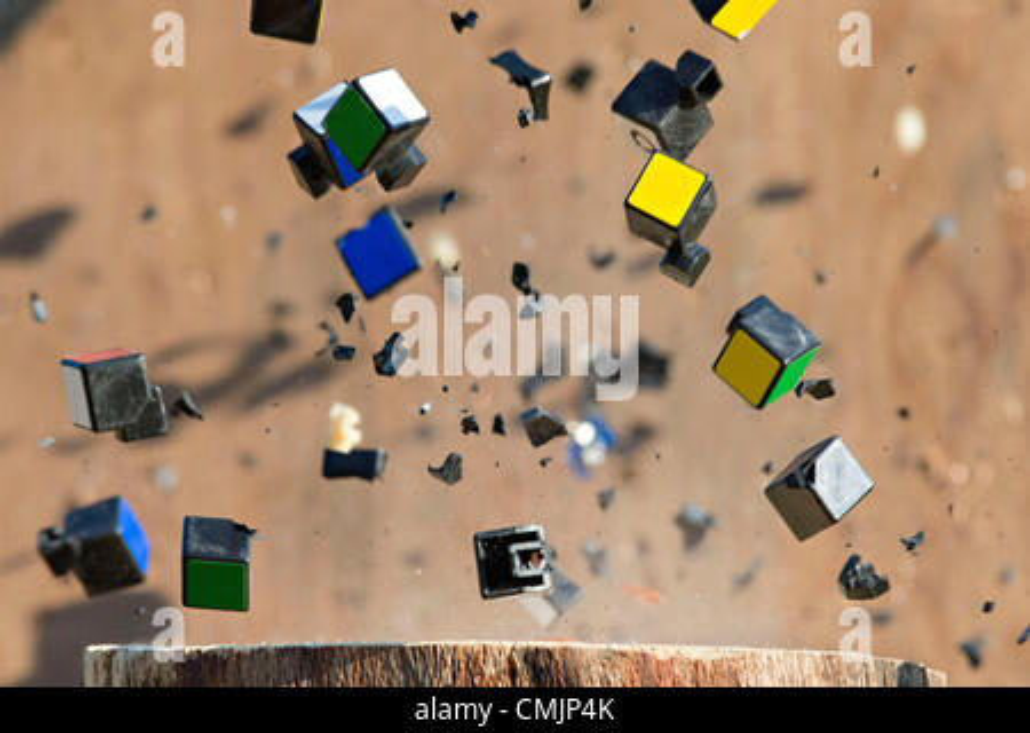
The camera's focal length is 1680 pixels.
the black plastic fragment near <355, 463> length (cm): 1.7
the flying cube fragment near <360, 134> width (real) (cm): 3.8
